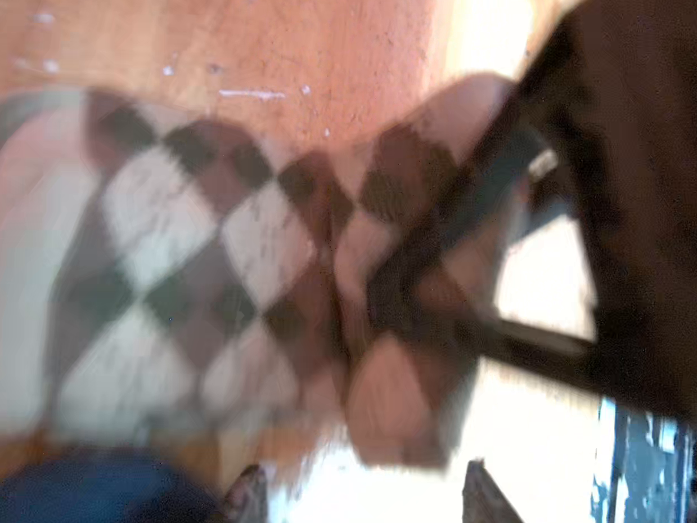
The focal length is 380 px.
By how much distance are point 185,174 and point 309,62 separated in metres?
0.057

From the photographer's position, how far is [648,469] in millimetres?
184

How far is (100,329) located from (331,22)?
0.385 feet

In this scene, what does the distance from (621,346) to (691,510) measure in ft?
0.718

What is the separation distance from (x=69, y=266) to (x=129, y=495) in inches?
2.16

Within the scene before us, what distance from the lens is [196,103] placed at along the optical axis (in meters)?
0.117

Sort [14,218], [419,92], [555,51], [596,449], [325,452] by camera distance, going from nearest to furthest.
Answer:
[555,51]
[14,218]
[325,452]
[419,92]
[596,449]

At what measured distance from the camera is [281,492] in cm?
11.7

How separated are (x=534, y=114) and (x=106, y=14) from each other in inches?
4.65

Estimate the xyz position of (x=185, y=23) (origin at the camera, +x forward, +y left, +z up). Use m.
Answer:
(0.118, 0.049, 0.068)

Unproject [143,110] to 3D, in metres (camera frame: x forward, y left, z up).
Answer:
(0.110, 0.058, 0.040)

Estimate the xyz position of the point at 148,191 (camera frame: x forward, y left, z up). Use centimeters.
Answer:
(10.4, 5.4, 1.8)

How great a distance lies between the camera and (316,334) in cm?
12.4

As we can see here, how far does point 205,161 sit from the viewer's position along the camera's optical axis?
11.3 centimetres

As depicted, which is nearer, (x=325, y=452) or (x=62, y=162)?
(x=62, y=162)

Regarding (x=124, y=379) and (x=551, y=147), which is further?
(x=124, y=379)

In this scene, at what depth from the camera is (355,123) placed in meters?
0.136

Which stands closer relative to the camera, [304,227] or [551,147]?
[551,147]

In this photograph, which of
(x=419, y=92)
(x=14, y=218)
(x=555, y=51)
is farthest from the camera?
(x=419, y=92)

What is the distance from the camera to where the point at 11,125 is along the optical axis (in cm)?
9.8

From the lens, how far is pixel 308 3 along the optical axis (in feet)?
0.435

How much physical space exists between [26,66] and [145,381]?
0.275ft

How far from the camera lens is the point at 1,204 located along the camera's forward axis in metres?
0.093
